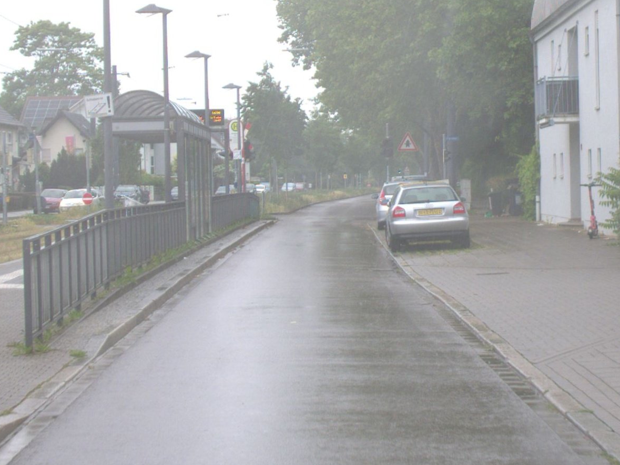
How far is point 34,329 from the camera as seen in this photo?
1701cm

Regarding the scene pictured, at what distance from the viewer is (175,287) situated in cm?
2337

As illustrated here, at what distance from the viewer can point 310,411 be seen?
39.3 feet

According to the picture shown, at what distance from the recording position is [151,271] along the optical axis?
2387cm

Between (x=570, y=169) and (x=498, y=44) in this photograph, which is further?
(x=498, y=44)

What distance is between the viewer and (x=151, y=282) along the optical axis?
78.7ft

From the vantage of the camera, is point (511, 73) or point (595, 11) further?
point (511, 73)

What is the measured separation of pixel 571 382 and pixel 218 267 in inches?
663

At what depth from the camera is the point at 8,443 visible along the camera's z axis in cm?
1021

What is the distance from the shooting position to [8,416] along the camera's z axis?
11.3 m

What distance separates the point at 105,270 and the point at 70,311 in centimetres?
284

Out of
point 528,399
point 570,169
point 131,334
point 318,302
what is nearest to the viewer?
point 528,399

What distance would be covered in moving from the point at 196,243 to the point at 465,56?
26.2 meters

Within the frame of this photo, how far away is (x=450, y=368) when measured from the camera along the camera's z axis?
1479 centimetres

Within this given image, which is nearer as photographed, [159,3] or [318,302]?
[318,302]

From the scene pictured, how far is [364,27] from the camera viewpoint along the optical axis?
63494 millimetres

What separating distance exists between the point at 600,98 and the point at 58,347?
3011 cm

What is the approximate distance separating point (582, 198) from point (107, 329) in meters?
32.6

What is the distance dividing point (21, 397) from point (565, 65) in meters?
40.3

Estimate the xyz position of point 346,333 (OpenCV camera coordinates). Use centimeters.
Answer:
(37, 100, 1808)

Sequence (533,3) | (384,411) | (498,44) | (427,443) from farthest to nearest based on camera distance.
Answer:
(498,44), (533,3), (384,411), (427,443)

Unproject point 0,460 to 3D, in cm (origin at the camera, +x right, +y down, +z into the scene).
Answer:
(-166, 122, 973)

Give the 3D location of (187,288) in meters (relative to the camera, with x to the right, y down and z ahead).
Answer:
(-1.65, 0.75, 24.27)
